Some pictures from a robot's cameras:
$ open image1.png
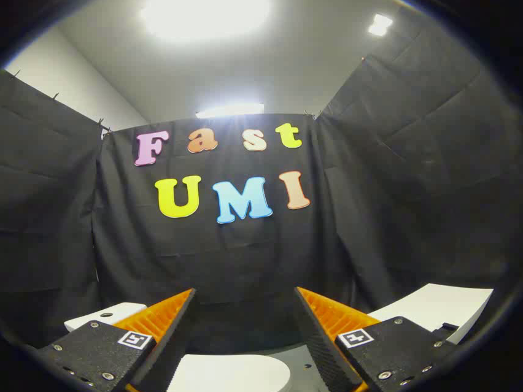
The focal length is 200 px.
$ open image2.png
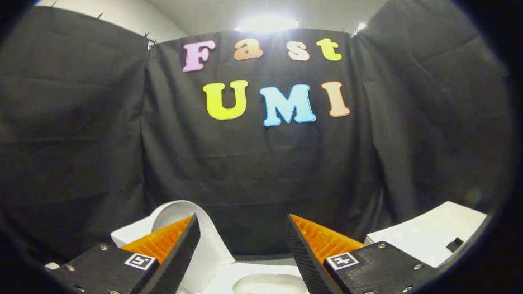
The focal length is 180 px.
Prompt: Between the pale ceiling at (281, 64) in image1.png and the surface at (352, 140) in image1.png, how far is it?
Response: Somewhere around 7.0 feet.

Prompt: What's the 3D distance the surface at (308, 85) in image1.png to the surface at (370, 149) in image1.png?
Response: Looks like 8.3 feet.

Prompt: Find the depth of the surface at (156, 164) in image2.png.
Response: The depth is 3.4 feet.

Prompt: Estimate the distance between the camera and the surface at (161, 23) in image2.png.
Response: Its depth is about 6.7 feet.

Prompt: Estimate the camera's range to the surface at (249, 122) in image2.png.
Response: Maybe 3.8 feet.

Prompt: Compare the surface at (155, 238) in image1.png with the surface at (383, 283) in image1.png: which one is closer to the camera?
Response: That would be the surface at (383, 283) in image1.png.

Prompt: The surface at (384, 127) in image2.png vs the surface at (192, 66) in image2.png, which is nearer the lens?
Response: the surface at (384, 127) in image2.png

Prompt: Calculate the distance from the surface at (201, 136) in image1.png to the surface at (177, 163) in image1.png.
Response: About 1.1 feet, straight-line.

